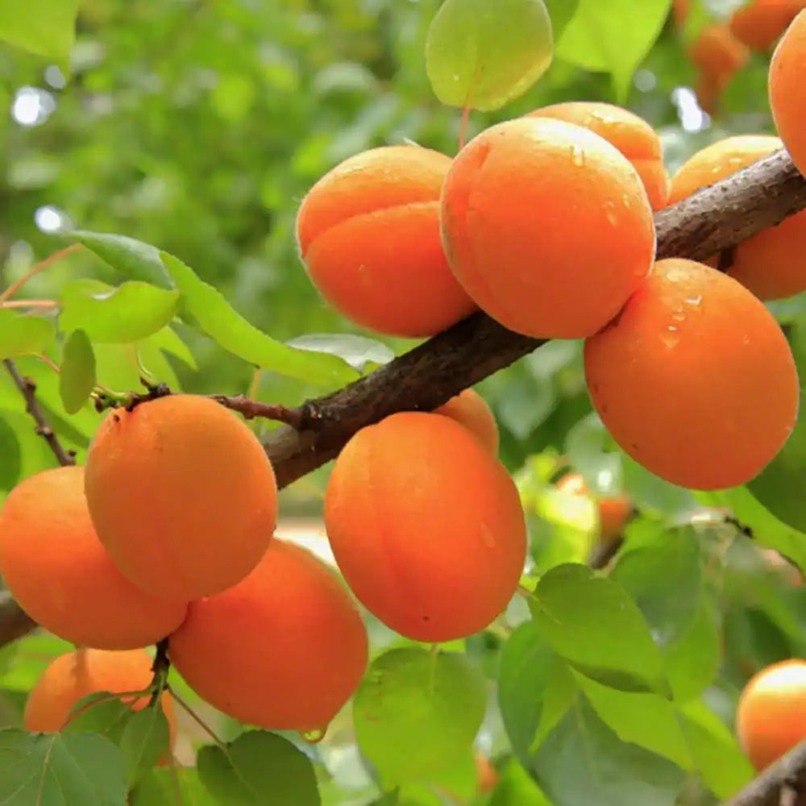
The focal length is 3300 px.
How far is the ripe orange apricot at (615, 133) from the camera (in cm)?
71.2
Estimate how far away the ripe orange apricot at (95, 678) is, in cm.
74.6
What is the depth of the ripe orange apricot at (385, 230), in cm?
69.3
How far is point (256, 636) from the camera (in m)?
0.702
